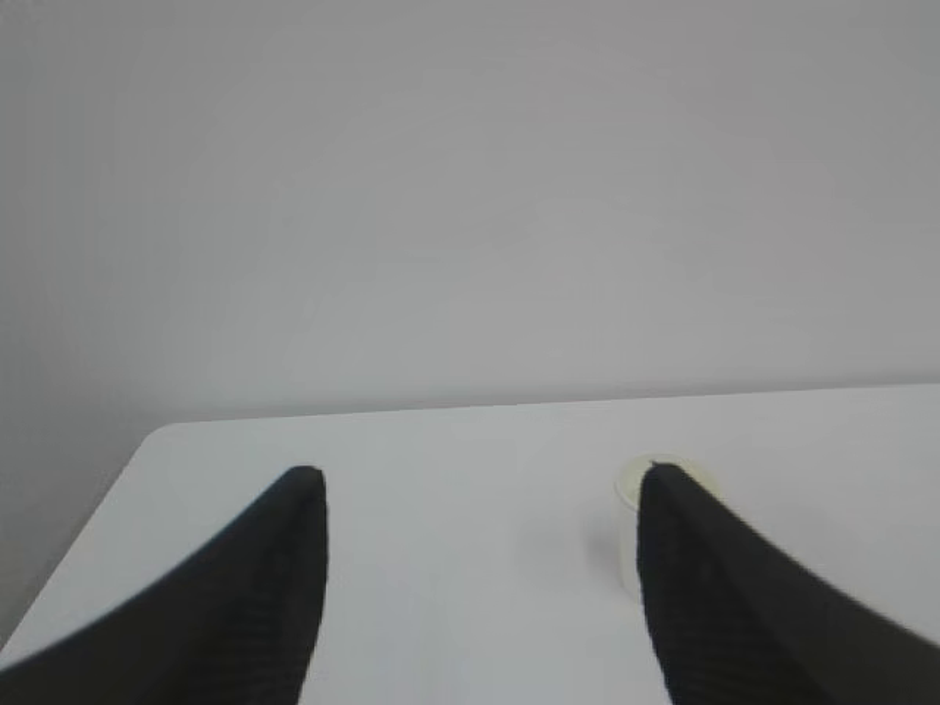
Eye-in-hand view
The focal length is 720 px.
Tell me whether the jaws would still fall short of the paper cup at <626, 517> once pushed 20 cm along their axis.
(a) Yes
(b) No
(a) Yes
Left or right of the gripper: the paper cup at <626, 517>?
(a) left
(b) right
(b) right
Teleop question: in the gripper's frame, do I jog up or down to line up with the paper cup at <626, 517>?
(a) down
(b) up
(a) down
